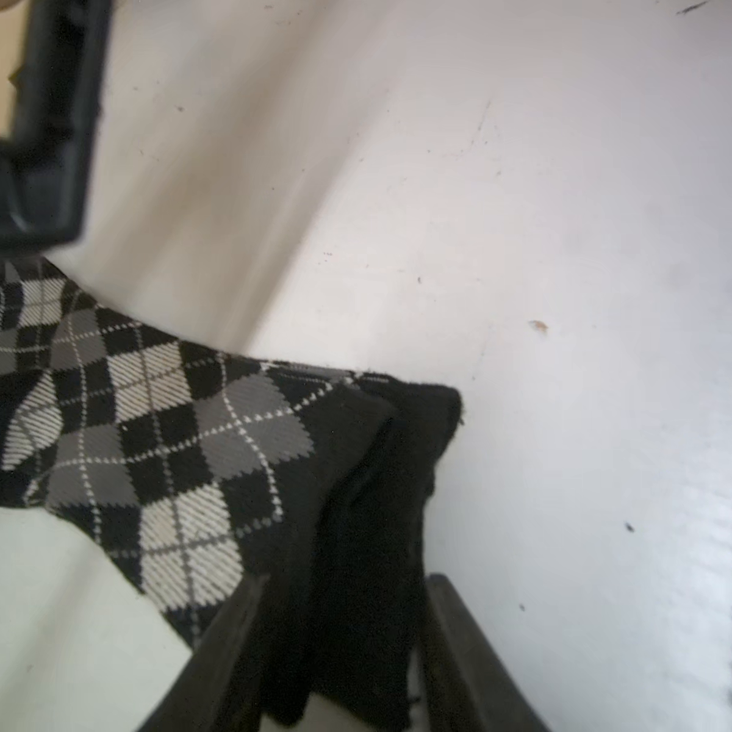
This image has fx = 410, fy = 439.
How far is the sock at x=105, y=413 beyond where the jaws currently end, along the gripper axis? Around 7.9 centimeters
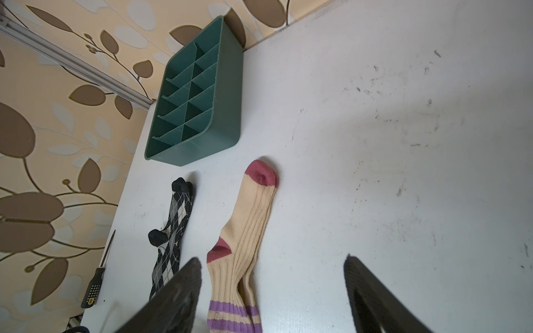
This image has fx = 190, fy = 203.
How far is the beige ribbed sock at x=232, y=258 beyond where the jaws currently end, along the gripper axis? Around 14.7 centimeters
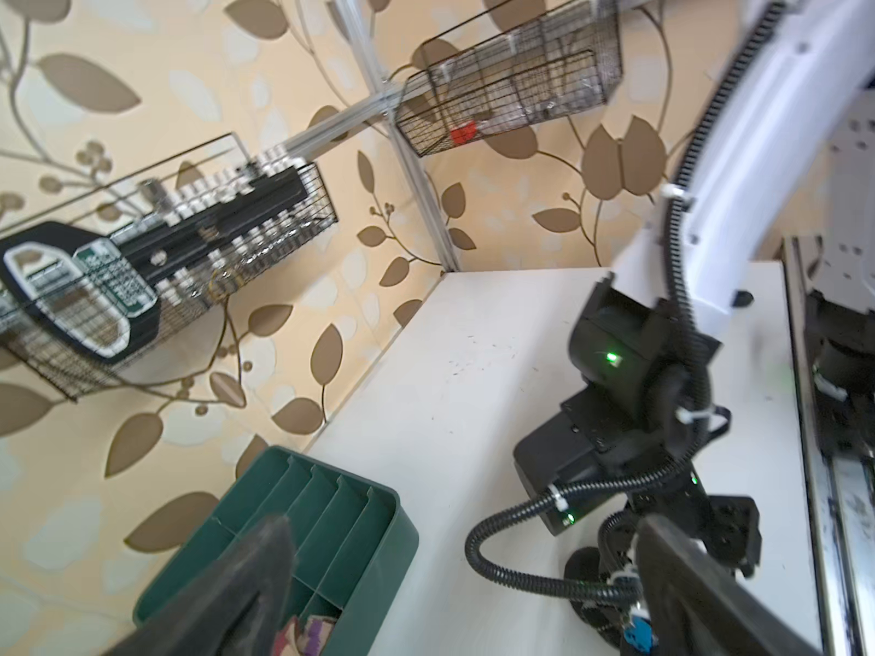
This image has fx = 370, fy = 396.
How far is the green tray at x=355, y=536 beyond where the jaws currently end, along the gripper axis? Around 23.3 centimeters
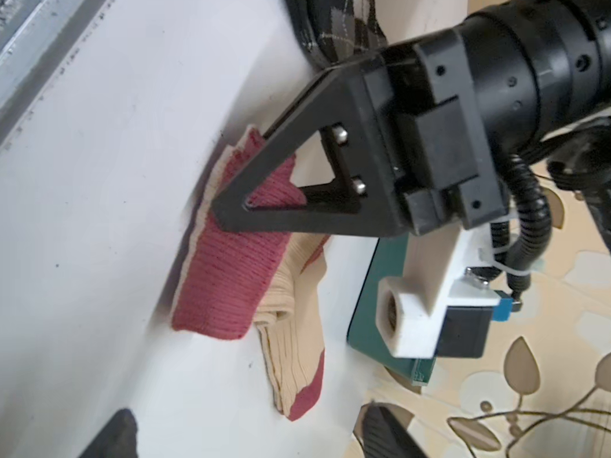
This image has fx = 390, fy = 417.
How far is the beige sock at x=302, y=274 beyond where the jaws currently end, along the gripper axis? Around 17.8 centimeters
